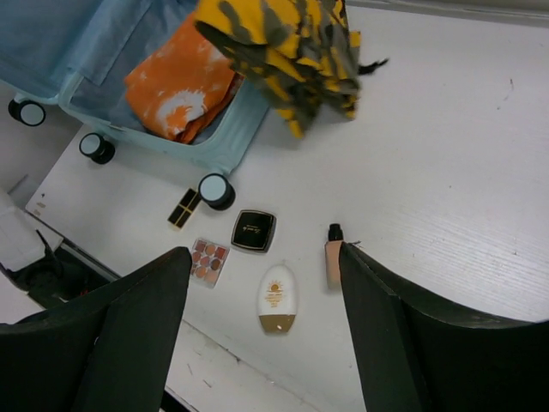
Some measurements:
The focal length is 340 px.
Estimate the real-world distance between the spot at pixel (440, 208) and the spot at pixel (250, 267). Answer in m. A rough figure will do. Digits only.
0.31

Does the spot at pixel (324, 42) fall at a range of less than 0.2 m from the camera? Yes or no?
No

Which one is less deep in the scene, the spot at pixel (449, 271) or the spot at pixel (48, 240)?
spot at pixel (449, 271)

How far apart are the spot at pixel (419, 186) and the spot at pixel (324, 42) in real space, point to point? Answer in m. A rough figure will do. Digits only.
0.25

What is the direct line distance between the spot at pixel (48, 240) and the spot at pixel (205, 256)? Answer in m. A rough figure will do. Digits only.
0.38

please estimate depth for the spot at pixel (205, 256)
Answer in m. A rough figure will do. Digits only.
0.59

